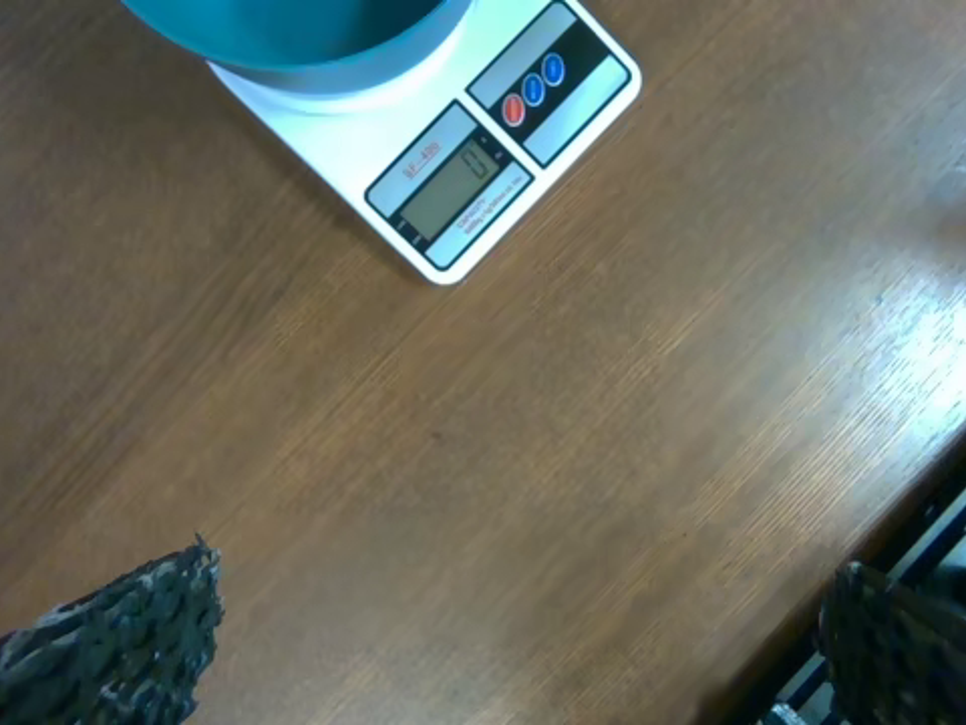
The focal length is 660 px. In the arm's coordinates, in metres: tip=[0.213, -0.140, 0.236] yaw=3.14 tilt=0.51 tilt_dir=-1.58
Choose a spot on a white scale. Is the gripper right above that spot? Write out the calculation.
White scale: at (443, 158)
Spot straight below the gripper: (529, 452)
Gap right in the picture: about -0.044 m
Gap up in the picture: about 0.147 m
Picture right, in the arm's axes = (cos(yaw), sin(yaw)) = (cos(3.14), sin(3.14)) = (-1.000, 0.002)
Picture up, in the arm's axes = (-sin(yaw), cos(yaw)) = (-0.002, -1.000)
Move = gap right * picture right + gap up * picture up = -0.044 * (-1.000, 0.002) + 0.147 * (-0.002, -1.000) = (0.044, -0.147) m
Target = tip + move = (0.213, -0.140) + (0.044, -0.147) = (0.257, -0.287) m
Length of the move = sqrt(0.044^2 + (-0.147)^2) = 0.153 m
Lined up (within 0.02 m)? 0.153 >= 0.02, so no
